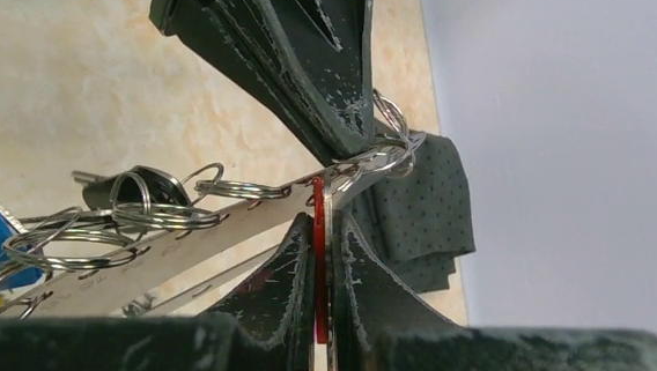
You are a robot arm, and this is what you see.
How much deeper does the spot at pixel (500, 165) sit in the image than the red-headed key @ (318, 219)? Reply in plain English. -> Looks like 63.4 centimetres.
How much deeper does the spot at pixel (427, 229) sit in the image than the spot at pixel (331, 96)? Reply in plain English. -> Looks like 49.4 centimetres.
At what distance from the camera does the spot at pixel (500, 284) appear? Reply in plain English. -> That's 77.3 centimetres.
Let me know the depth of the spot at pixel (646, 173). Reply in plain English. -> Estimated at 63.2 centimetres.
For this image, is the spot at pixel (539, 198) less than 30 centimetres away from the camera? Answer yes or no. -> No
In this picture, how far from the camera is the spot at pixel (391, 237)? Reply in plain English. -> Somewhere near 59.8 centimetres.
